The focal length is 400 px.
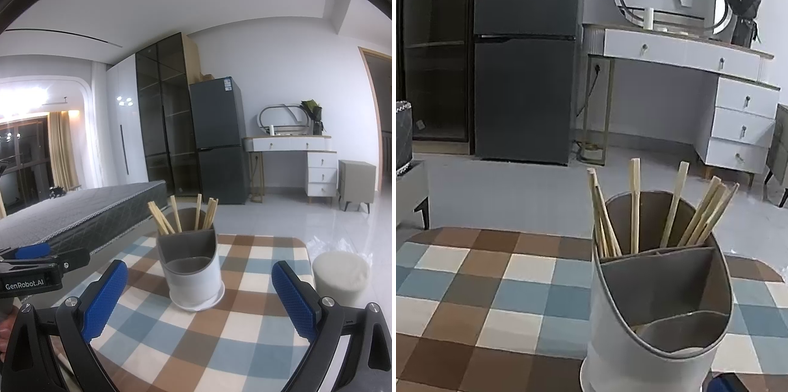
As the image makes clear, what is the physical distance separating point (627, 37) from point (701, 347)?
5.704 ft

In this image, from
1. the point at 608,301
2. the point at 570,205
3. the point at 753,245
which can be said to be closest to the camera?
the point at 608,301

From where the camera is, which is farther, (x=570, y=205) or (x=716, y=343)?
(x=570, y=205)

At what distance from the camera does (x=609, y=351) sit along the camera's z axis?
0.277 metres

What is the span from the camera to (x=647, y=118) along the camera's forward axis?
242.9cm

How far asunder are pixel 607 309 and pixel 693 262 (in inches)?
3.51

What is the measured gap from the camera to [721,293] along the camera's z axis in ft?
0.997

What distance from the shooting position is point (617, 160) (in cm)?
218.8

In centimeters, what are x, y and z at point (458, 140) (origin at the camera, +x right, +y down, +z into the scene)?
(-70.4, -31.7, 207.4)

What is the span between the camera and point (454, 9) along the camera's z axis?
1800 mm

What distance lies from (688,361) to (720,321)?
4.5 cm

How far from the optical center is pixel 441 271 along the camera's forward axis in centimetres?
49.5

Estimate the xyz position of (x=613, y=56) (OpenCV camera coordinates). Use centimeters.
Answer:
(11.6, -66.8, 184.5)

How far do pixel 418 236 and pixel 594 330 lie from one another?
0.388m

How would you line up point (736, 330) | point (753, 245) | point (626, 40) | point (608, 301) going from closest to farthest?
1. point (608, 301)
2. point (736, 330)
3. point (753, 245)
4. point (626, 40)

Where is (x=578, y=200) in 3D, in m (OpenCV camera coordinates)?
(-0.056, 0.016, 1.667)

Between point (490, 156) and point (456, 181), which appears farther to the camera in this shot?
point (490, 156)

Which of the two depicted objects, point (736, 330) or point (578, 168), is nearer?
point (736, 330)

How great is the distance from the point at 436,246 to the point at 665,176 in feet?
5.282

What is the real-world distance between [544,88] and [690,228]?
164.8 centimetres

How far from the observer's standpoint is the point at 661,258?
0.987ft

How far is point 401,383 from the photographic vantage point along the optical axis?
31.5 cm

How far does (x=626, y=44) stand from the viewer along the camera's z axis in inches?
70.97
